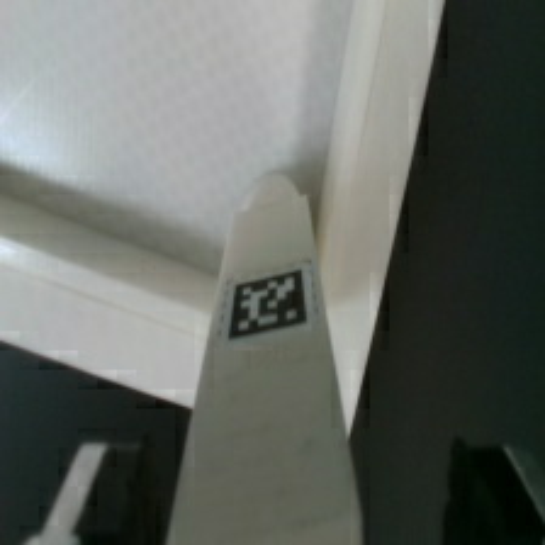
Camera distance of pixel column 105, row 176? Measure in cm. Digits only.
17.8
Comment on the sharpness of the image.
The image is rather soft and blurry, especially near the bottom corners.
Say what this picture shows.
A pale, tapered piece with a square black-and-white marker reaches over the corner of a pale, raised-edged frame on a dark surface.
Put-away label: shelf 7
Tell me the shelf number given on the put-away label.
Shelf 7
Identify whichever of the point at column 273, row 414 and pixel column 13, row 281 lies farther from the camera.
pixel column 13, row 281
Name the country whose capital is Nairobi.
Nairobi is the capital of Kenya.
Give me the difference in range between pixel column 502, row 405 and pixel column 473, row 127, the first being farther. Measure in cm. Digits only.
3.0
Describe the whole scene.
A close-up view looks down at the corner of a pale frame with raised edges around a lighter flat area. A tapered off-white piece bearing a black-and-white coded marker extends up from the bottom of the view. The surroundings are dark, with blurred dark and light shapes in the two bottom corners.
